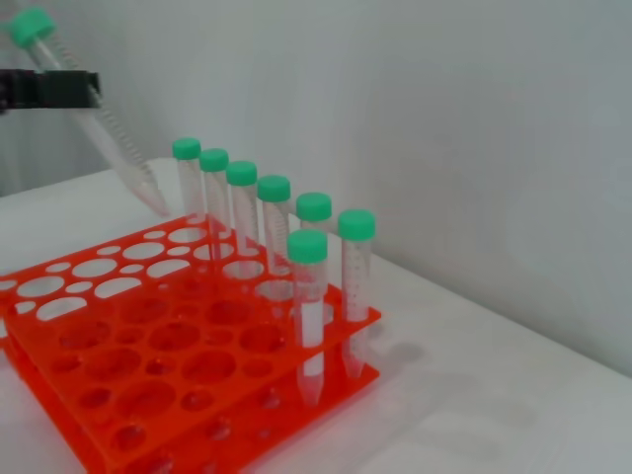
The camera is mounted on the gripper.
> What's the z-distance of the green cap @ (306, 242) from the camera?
Its depth is about 29.7 cm.
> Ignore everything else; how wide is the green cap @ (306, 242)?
I'd say 2.0 cm.
